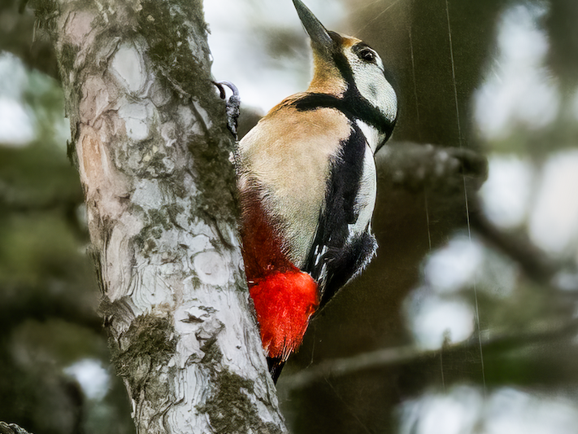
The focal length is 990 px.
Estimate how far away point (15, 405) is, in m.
0.634
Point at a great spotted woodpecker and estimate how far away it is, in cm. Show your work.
Location: (313, 186)
Opposite edges: (272, 376), (348, 39)
Size in the image = √((348 − 272)² + (376 − 39)²) = 345 px
True size ≈ 18.5 cm
Depth = focal length × true size / size in the image = 990 × 18.5 / 345 = 53.1 cm
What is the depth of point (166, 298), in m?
0.399
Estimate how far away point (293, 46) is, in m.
0.588
